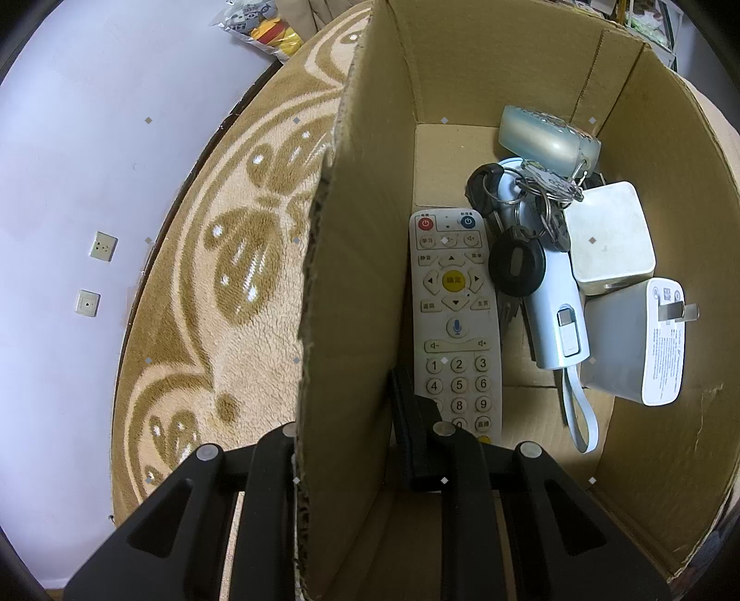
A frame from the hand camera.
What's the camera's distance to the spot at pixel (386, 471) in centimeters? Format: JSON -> {"estimate_cm": 13.6}
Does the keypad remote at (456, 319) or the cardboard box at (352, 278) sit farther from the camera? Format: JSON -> {"estimate": "keypad remote"}
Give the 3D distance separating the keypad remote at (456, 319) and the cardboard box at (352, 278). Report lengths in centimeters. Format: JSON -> {"estimate_cm": 7.5}
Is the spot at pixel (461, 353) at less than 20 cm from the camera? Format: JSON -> {"estimate": true}
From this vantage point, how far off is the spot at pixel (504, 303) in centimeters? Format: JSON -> {"estimate_cm": 13.0}
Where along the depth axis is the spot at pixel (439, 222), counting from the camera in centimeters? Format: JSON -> {"estimate_cm": 14.3}
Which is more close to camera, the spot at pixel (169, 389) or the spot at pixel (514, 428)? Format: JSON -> {"estimate": "spot at pixel (514, 428)"}
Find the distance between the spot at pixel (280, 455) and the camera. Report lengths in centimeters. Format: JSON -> {"estimate_cm": 6.7}
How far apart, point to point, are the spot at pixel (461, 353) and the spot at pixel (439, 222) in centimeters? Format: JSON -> {"estimate_cm": 6.8}
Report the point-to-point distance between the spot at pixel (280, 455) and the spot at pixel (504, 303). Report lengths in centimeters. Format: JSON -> {"estimate_cm": 11.9}
